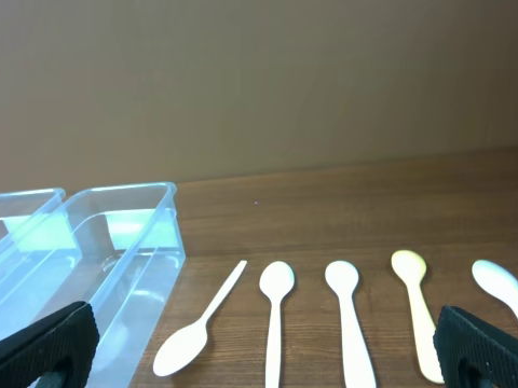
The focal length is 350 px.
<question>To get the white spoon at <341, 275> to the horizontal middle of the wrist-camera image, which way does it need to be moved sideways? Return JSON.</question>
<answer>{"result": "left"}</answer>
<question>Which side should the gripper move toward to increase its distance from the container at <99, 254>? Return JSON.</question>
<answer>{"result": "right"}</answer>
<question>The container at <99, 254> is where the yellowish spoon at <409, 264> has to end up. Which way does it move, left or right? Return JSON.</question>
<answer>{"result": "left"}</answer>
